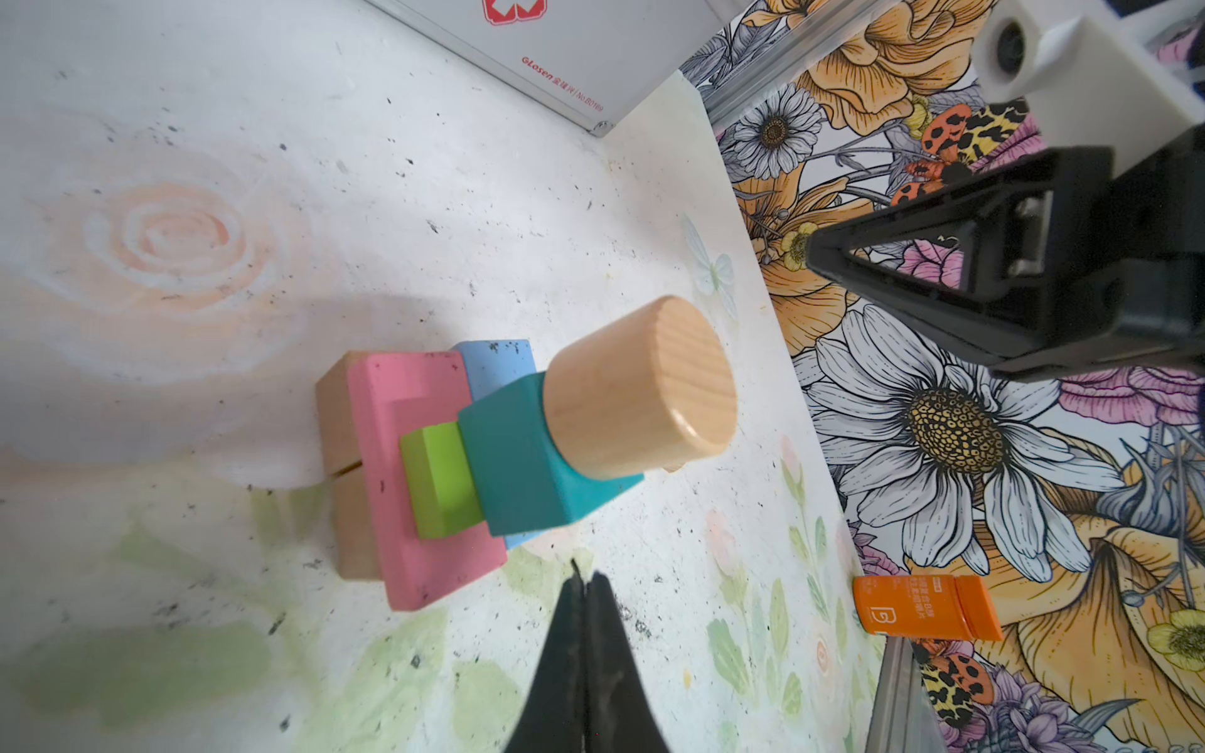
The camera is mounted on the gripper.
To get the teal cube seen at (x=533, y=492) sharp after focusing on the orange bottle seen at (x=905, y=605), would the focus have to move closer in?
=> Yes.
Of the orange bottle seen at (x=905, y=605) or the small green block seen at (x=445, y=503), which one would someone be wrong to call the one on the right in this photo?
=> The small green block.
After turning the image 90 degrees counterclockwise, is the tan cylinder seen at (x=637, y=388) below or above the small green block seen at (x=445, y=503)?
=> Above.
If the orange bottle seen at (x=905, y=605) rested centered on top of the small green block seen at (x=445, y=503), would it hide the small green block seen at (x=445, y=503) from a camera looking straight down?
=> Yes.
Sorting the tan cylinder seen at (x=637, y=388) and the small green block seen at (x=445, y=503) by pixel row counted from the top, smallest first, which ends up first in the list: the tan cylinder seen at (x=637, y=388) or the small green block seen at (x=445, y=503)?
=> The tan cylinder.
Of two statements, 'the orange bottle seen at (x=905, y=605) is left of the centre' and 'the orange bottle seen at (x=905, y=605) is right of the centre', which is true, the second or the first?
=> The second.
